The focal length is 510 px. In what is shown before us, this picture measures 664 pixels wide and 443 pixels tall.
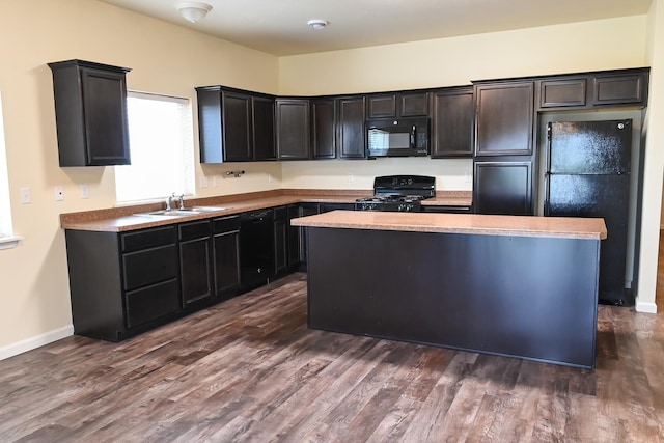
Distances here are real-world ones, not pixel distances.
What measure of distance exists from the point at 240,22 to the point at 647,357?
4.37 m

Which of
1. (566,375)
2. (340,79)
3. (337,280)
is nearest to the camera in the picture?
(566,375)

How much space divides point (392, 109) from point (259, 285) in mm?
2448

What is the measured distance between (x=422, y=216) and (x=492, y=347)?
44.2 inches

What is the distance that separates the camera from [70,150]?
3.83 metres

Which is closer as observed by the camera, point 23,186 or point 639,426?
point 639,426

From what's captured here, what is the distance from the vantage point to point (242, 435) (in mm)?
2520

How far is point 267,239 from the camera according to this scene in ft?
18.0

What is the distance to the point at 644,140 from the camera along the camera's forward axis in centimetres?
457

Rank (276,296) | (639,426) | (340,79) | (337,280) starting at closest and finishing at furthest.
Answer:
(639,426) → (337,280) → (276,296) → (340,79)

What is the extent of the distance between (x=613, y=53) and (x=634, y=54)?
181mm

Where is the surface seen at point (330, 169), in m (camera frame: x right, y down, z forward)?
(-0.02, -0.66, 6.54)

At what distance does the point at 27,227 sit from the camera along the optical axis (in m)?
3.68

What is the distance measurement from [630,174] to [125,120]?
4.29m

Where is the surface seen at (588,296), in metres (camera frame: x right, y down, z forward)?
(1.60, 0.46, 3.18)

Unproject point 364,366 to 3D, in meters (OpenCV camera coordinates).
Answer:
(0.21, 0.95, 3.34)

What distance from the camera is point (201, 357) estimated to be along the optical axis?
354 centimetres

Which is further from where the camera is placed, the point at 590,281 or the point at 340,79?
the point at 340,79

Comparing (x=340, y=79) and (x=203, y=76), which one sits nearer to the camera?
(x=203, y=76)

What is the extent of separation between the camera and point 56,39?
384 centimetres

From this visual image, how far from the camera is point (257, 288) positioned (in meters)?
5.41

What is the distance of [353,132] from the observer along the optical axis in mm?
5984

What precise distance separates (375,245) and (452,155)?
2198mm
